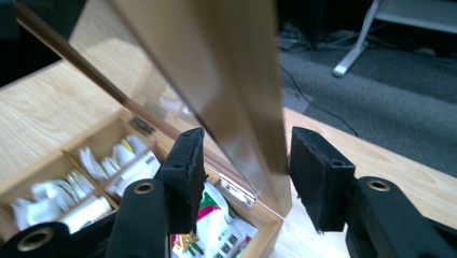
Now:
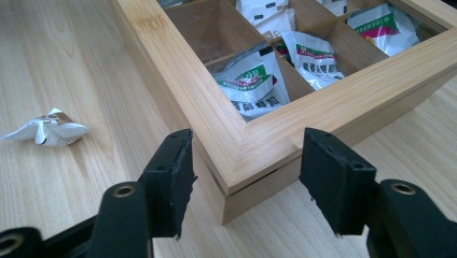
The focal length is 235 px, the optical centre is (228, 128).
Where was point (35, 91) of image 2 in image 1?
out of view
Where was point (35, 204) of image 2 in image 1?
out of view
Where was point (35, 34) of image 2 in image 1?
out of view
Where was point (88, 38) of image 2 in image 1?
out of view
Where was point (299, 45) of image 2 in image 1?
out of view
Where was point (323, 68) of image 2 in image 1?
out of view
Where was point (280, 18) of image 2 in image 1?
hidden
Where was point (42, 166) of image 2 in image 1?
out of view
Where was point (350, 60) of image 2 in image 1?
out of view
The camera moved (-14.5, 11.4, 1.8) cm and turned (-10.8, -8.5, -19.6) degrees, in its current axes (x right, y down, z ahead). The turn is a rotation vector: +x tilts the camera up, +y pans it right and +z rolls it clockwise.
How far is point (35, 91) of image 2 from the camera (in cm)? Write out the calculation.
Same point in image 1: out of view, so can't triangulate
Estimated depth: about 22.8 cm
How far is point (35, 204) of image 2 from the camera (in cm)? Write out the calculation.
Same point in image 1: out of view, so can't triangulate
Estimated depth: about 17.3 cm
